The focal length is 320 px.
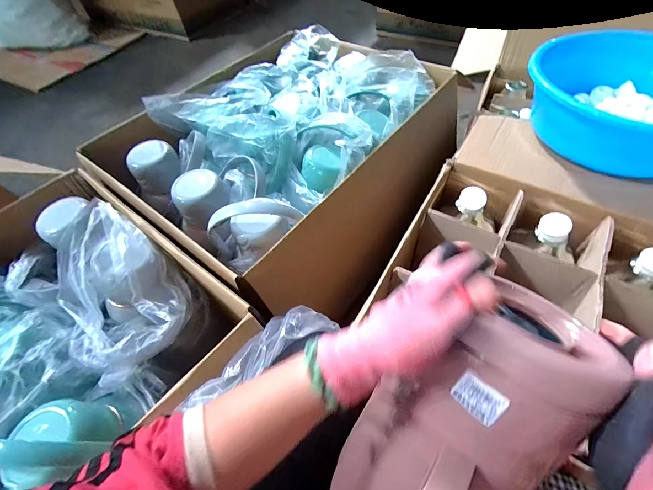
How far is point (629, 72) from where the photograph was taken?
2.221 ft

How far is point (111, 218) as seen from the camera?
19.87 inches

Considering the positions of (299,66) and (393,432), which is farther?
(299,66)

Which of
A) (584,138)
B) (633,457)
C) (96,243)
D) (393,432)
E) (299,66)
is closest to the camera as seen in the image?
(633,457)

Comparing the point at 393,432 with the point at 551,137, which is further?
the point at 551,137

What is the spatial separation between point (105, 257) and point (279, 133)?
0.38m

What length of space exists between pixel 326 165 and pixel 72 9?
186.8 centimetres

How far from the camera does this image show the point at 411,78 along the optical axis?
2.251 ft

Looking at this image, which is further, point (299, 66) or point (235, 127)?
point (299, 66)

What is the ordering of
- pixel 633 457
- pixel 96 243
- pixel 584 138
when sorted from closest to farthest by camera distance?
1. pixel 633 457
2. pixel 96 243
3. pixel 584 138

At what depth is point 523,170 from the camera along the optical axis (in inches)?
25.17

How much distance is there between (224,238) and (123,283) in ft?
0.66

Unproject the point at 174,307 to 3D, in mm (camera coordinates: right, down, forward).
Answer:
(-242, 98, 512)

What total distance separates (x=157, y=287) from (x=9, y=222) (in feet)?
1.78

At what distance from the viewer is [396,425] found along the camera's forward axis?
280 mm

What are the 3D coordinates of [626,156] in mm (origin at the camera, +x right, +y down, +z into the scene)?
(562, -166, 604)

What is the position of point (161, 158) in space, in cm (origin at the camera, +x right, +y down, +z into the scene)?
(-35.3, -18.6, 69.1)

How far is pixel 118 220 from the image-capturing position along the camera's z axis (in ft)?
1.67

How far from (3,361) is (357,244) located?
59.4 centimetres

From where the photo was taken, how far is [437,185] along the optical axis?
2.111 ft

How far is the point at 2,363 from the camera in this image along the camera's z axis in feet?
1.44

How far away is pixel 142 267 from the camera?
516 mm

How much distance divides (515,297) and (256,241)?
0.39 meters
